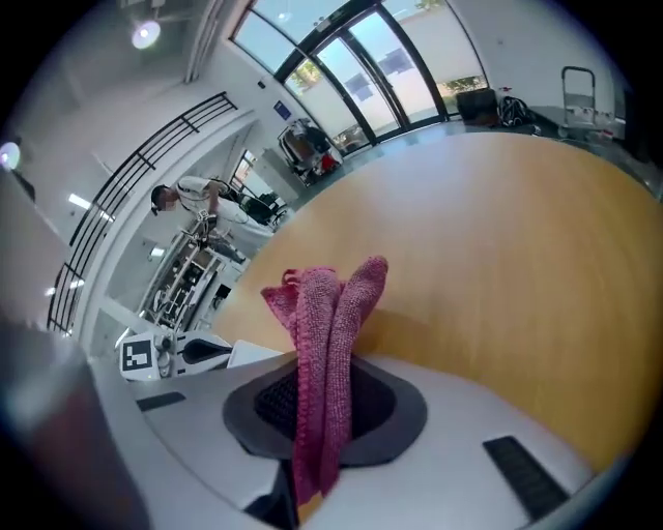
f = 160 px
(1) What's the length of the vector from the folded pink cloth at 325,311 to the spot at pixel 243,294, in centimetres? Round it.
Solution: Around 39 cm.
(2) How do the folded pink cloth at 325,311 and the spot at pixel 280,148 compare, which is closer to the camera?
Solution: The folded pink cloth at 325,311, by the look of it.
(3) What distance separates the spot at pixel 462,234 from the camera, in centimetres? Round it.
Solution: Maybe 11 cm.
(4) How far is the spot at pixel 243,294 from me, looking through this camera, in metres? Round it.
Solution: Somewhere near 0.40 m.
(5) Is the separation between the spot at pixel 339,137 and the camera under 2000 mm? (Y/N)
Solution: N
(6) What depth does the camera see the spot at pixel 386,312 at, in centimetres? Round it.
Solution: About 12 cm from the camera.
